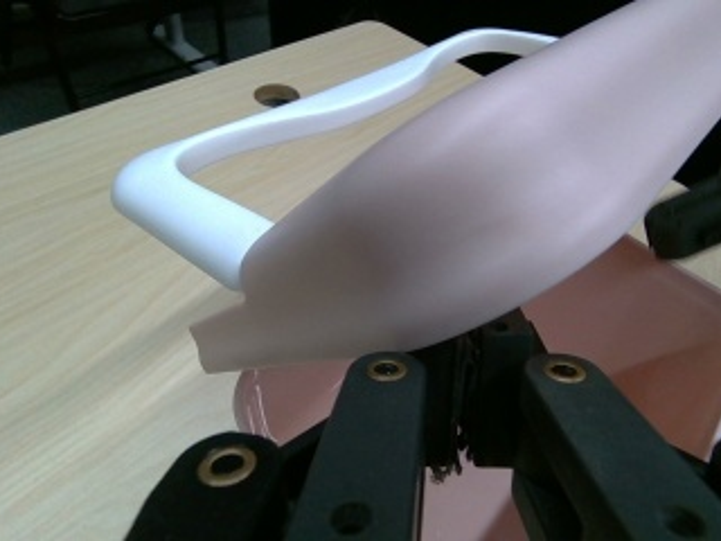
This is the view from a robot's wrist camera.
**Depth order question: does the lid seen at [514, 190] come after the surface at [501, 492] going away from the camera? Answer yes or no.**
no

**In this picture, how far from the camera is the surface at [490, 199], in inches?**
It's roughly 2.6 in from the lens.

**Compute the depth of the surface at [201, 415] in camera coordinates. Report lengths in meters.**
I'd estimate 0.308 m.

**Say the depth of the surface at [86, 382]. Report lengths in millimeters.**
The depth is 317 mm.

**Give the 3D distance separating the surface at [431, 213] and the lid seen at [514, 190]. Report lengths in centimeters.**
It comes to 1.2 cm.

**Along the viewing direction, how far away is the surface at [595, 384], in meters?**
I'd say 0.067 m.

